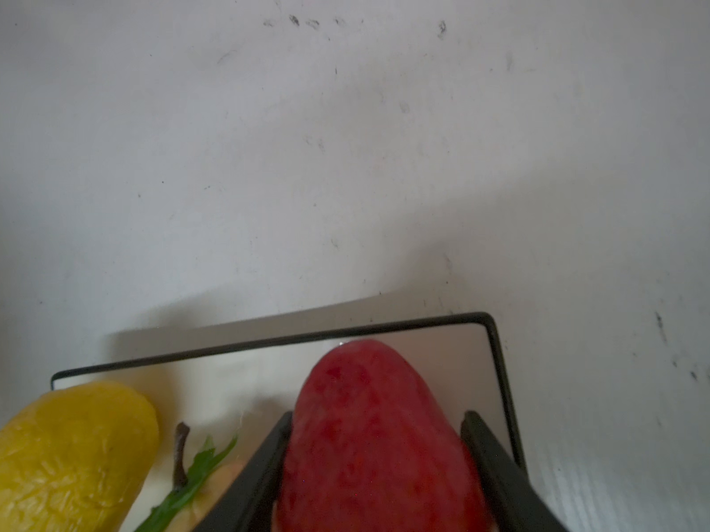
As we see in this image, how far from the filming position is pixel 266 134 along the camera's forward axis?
0.17 m

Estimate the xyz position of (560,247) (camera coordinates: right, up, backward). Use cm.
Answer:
(8.4, 0.7, -11.5)

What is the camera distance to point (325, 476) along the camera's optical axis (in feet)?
0.22

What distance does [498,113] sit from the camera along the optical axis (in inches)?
5.13

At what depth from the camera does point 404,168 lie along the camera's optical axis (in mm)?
140

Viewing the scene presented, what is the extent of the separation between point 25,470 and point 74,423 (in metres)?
0.01

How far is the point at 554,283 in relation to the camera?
0.11 metres

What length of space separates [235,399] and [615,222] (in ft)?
0.57

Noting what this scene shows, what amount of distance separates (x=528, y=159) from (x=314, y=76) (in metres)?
0.12

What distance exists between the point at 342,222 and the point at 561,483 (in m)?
0.13

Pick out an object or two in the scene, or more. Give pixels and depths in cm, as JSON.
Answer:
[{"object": "red strawberry", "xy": [378, 437], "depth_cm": 6.9}, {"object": "yellow lemon", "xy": [66, 455], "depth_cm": 10.9}]

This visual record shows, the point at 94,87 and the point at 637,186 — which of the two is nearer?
the point at 637,186

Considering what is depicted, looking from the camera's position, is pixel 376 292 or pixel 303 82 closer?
pixel 376 292

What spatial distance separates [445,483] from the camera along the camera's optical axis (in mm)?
64

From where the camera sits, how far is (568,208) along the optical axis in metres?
0.12

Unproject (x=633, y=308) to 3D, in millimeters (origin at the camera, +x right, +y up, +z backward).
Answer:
(105, -15, -104)

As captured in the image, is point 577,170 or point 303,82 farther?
point 303,82

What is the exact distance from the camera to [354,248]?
142 mm
